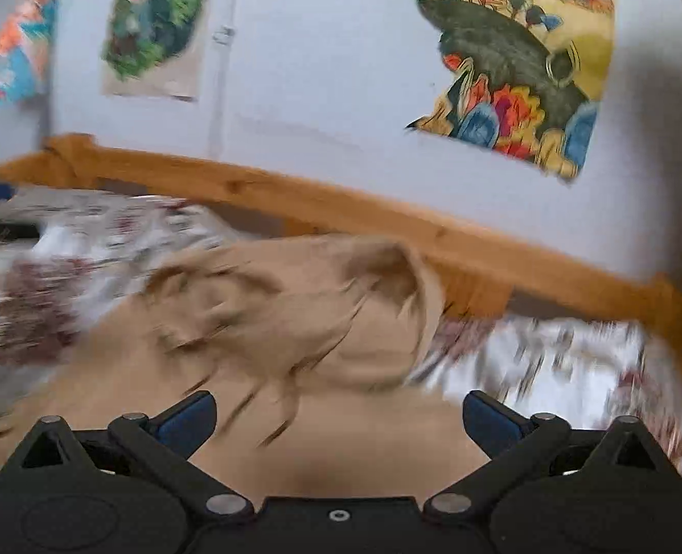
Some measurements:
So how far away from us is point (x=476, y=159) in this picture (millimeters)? 456 mm
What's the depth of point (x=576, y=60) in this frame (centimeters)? 35.6 cm
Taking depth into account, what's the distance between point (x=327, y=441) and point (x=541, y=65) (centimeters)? 49.0 cm
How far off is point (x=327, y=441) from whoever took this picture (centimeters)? 30.6 cm
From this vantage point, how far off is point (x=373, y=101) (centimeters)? 46.8 cm
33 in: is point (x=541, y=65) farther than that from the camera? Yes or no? no
